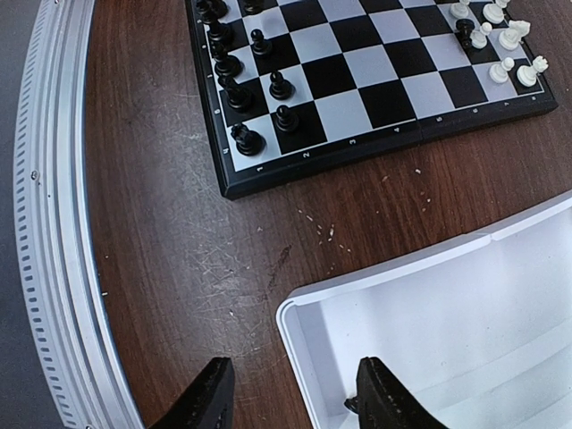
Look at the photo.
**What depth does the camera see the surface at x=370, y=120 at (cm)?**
~19.1cm.

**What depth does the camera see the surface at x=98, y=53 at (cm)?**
~25.1cm.

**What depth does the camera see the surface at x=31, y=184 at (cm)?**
~24.3cm.

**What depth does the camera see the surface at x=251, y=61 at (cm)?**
~20.6cm.

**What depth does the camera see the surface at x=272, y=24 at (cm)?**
~20.6cm.

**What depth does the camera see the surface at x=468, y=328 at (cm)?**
~18.2cm.

